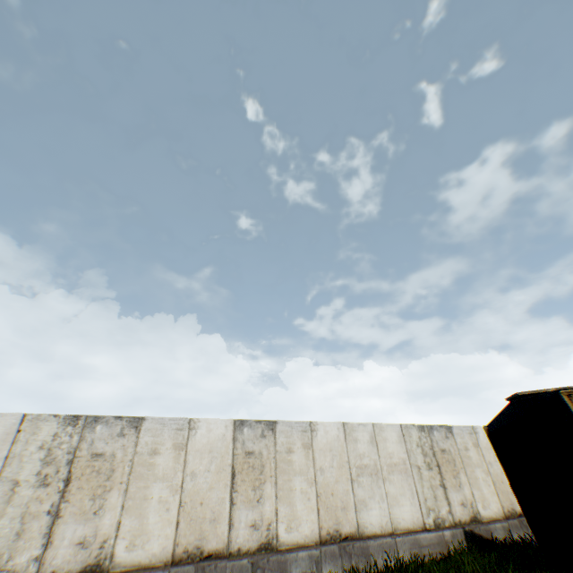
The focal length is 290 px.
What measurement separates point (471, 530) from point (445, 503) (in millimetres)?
1048

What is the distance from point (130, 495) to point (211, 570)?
248 cm

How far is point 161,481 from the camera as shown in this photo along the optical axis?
693 centimetres

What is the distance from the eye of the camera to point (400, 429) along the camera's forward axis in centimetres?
1026

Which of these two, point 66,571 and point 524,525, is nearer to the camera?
point 66,571

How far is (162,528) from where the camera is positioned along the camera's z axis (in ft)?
21.3

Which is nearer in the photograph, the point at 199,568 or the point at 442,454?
the point at 199,568

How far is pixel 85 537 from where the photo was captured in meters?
5.97

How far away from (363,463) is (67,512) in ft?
25.4

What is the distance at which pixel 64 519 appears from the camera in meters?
6.00

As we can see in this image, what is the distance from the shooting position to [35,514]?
231 inches

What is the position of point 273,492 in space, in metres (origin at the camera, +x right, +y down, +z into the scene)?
(-0.35, 5.55, 7.71)

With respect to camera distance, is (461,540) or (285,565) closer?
(285,565)

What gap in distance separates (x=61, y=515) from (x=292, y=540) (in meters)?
5.32

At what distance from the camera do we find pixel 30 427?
6.54m

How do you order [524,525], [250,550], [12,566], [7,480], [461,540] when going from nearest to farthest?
[12,566] → [7,480] → [250,550] → [461,540] → [524,525]

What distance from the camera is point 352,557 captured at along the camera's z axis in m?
7.59

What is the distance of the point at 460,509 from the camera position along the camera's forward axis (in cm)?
952

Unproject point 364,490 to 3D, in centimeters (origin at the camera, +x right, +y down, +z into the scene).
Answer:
(237, 616, 866)

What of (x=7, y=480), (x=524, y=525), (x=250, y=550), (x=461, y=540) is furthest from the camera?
(x=524, y=525)

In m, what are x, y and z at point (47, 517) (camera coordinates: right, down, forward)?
(-4.94, 4.78, 5.91)

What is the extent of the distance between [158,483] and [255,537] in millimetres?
2742

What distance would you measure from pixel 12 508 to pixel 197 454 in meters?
3.65
